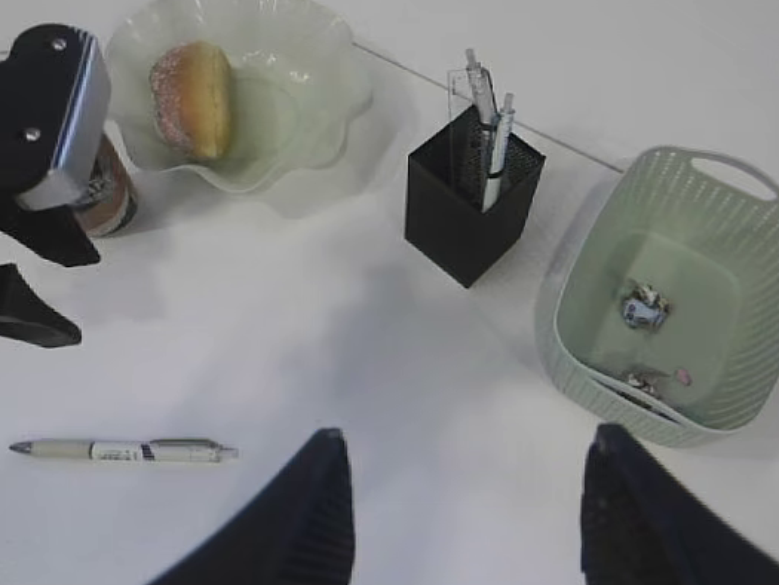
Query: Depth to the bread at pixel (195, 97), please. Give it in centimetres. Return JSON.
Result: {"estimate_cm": 58.4}
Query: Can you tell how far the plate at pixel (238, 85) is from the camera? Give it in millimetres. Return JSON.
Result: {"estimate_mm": 667}
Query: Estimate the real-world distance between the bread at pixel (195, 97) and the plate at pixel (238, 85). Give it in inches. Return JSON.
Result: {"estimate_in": 3.5}
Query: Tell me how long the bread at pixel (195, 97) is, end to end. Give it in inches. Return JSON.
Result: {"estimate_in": 4.0}
